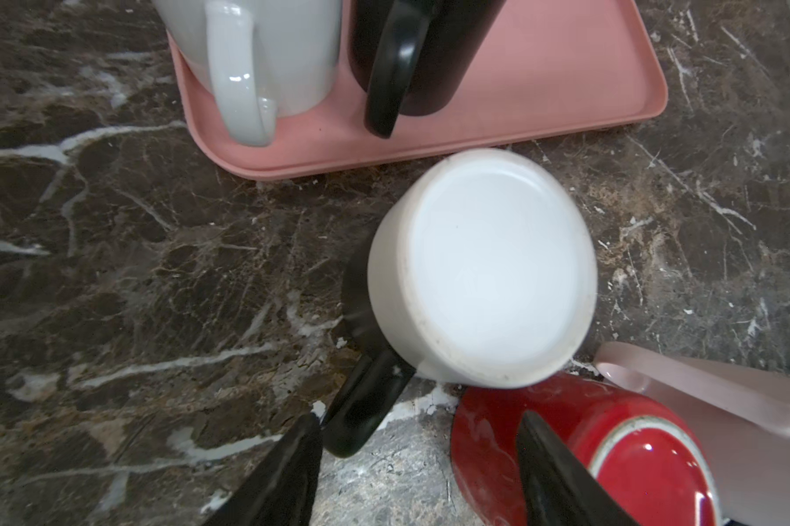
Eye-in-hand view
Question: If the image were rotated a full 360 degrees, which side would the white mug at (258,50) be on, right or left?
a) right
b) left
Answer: b) left

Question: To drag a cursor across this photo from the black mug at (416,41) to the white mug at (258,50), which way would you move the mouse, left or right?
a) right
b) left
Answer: b) left

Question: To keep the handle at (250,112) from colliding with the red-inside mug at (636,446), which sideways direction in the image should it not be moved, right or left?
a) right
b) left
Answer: a) right

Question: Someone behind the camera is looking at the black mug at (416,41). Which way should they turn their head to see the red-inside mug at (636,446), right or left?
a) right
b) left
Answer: a) right

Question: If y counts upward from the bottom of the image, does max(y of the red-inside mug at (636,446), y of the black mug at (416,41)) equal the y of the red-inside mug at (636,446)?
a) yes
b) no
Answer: b) no

